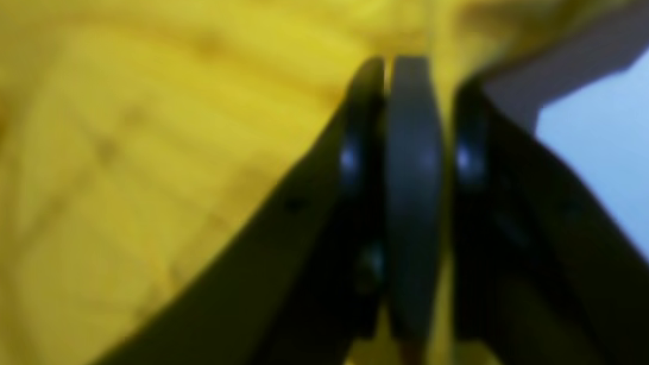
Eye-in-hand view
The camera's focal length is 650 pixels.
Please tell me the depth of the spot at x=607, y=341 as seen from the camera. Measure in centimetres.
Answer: Seen from the camera, the spot at x=607, y=341 lies at a depth of 5.9 cm.
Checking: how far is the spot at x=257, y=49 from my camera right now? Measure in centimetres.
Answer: In this image, the depth of the spot at x=257, y=49 is roughly 15.5 cm.
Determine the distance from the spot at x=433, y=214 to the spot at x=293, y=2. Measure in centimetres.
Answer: The spot at x=433, y=214 and the spot at x=293, y=2 are 7.8 cm apart.
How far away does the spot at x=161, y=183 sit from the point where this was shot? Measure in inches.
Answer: The spot at x=161, y=183 is at a depth of 6.6 in.
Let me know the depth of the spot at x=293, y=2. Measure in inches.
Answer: The distance between the lens and the spot at x=293, y=2 is 5.9 in.
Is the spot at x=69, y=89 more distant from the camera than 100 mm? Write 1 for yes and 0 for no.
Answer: 1
